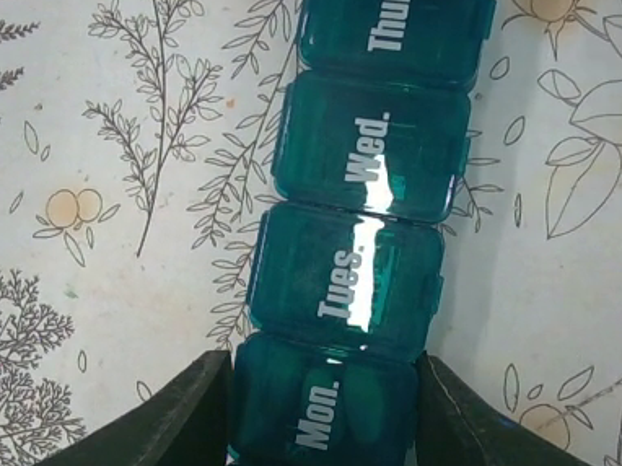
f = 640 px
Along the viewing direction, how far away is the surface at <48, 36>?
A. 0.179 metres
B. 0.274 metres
A
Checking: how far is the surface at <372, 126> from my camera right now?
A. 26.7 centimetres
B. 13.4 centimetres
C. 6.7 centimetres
B
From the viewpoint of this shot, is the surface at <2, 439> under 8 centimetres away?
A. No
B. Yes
A
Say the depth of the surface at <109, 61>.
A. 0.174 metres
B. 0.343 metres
A
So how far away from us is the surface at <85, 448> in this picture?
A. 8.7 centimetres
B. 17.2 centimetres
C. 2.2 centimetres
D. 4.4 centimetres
A
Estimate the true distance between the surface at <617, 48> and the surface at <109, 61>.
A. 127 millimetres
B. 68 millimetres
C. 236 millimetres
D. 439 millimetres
A
